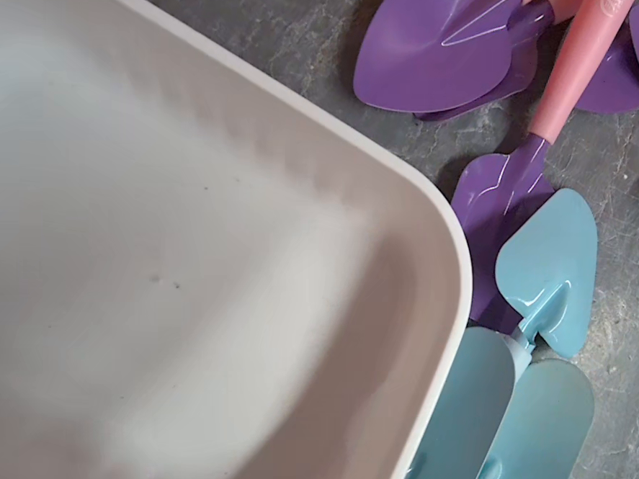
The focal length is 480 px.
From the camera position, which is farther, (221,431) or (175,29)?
(221,431)

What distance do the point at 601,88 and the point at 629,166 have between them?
5.0 centimetres

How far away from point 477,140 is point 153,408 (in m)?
0.20

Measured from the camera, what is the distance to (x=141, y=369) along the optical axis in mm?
244

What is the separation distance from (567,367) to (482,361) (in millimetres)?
56

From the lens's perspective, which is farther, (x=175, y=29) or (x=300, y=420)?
(x=300, y=420)

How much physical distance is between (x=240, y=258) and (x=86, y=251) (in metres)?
0.06

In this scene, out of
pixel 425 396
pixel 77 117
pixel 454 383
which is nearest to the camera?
pixel 425 396

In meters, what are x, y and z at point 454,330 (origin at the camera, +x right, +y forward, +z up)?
(0.054, 0.188, -0.034)

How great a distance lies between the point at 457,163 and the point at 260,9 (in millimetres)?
128

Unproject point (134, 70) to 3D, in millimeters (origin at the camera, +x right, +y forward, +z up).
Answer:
(-78, 250, 71)

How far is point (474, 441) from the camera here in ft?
0.65

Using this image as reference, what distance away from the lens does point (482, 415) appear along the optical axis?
0.20 metres

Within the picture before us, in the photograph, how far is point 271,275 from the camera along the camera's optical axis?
0.826ft

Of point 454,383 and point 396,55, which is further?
point 396,55

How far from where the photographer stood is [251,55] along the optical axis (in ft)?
0.88

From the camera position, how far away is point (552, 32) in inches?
10.97

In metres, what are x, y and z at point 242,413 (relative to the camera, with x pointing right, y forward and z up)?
(-0.032, 0.242, -0.076)

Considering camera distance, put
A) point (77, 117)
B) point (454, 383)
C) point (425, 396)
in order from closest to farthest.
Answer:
point (425, 396), point (454, 383), point (77, 117)

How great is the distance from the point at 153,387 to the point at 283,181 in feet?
0.34

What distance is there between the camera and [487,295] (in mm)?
253

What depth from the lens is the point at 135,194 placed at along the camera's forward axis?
0.835 ft

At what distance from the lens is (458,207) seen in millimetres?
254
